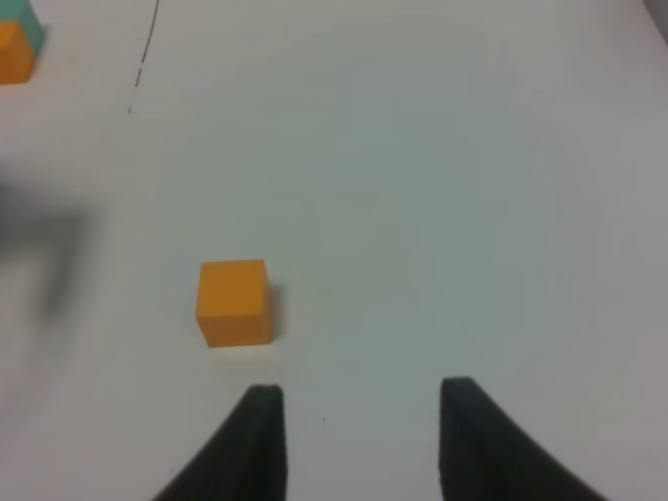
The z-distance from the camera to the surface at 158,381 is 38.8 cm.
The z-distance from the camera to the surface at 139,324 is 41.5 cm.
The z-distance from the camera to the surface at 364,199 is 47.5 cm.
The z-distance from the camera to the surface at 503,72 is 56.3 cm.
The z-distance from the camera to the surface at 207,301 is 37.6 cm.
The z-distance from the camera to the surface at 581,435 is 35.4 cm.
